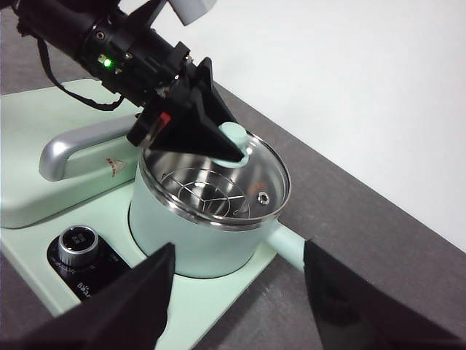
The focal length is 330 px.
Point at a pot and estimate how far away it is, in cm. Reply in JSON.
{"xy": [209, 232], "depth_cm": 28.8}
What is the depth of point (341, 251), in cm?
52.2
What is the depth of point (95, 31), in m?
0.253
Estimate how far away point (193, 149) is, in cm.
29.8
